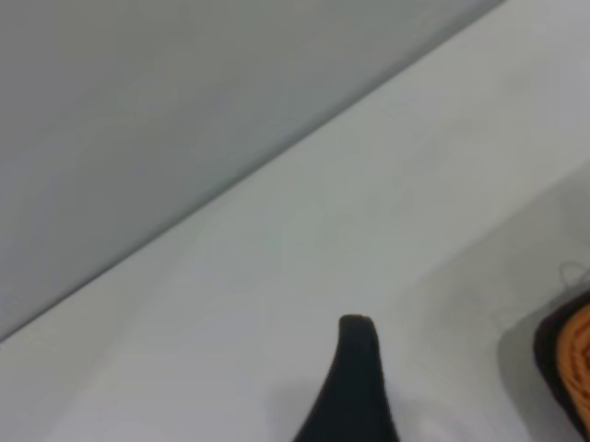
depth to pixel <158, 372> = 49 cm
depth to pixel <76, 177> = 42 cm
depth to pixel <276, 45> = 43 cm
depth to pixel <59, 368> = 51 cm
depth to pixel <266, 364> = 48 cm
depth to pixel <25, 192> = 41 cm
